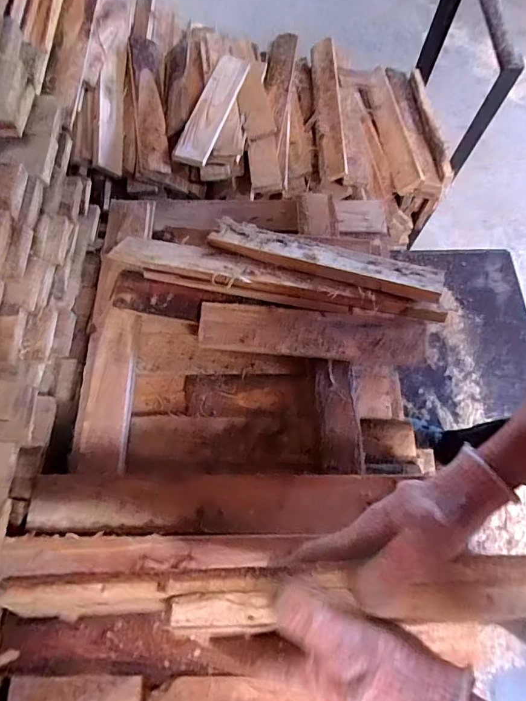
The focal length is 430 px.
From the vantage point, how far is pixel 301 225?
0.70m

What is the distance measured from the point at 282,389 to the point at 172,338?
0.19 m

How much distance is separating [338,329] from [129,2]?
968mm

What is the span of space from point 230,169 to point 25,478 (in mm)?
697

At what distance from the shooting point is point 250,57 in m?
0.96

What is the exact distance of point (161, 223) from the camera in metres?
0.74

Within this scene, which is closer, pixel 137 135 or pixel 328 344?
pixel 328 344

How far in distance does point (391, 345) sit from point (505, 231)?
6.205ft

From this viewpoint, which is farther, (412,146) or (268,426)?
(412,146)

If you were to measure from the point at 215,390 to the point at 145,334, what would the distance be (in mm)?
141

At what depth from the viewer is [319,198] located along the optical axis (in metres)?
0.71

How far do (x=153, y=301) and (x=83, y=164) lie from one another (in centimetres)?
46.5

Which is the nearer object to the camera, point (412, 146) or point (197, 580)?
point (197, 580)

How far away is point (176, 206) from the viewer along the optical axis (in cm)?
75.0

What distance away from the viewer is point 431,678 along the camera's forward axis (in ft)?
1.05

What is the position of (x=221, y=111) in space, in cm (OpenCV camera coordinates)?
(-8.8, -51.3, 87.1)

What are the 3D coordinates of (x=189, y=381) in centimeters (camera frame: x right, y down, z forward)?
(-11.0, 4.4, 65.6)

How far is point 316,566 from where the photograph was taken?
368mm

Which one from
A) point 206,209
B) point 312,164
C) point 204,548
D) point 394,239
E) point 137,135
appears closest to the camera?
point 204,548

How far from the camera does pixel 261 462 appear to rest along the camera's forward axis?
0.62 m

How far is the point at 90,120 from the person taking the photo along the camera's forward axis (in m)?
0.84

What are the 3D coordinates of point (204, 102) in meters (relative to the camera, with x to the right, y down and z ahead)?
(-0.123, -0.528, 0.857)

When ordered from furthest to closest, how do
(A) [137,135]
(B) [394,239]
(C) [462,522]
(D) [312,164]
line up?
(B) [394,239], (D) [312,164], (A) [137,135], (C) [462,522]
